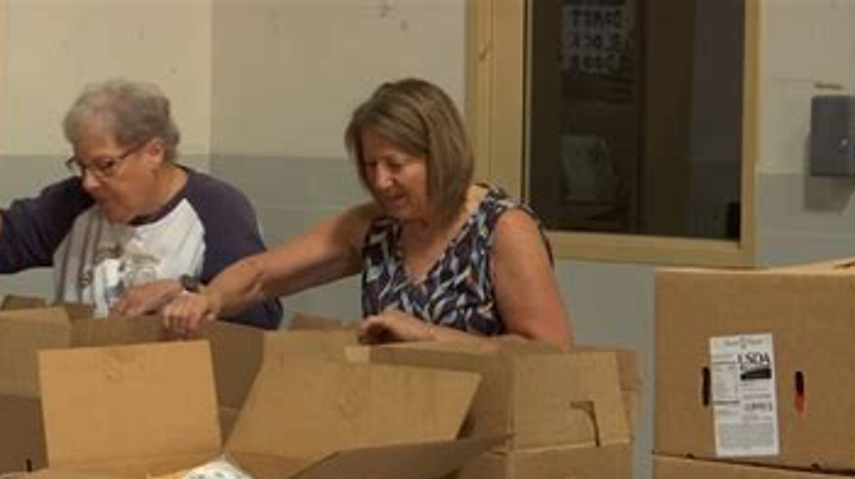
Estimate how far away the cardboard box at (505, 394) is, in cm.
326.0
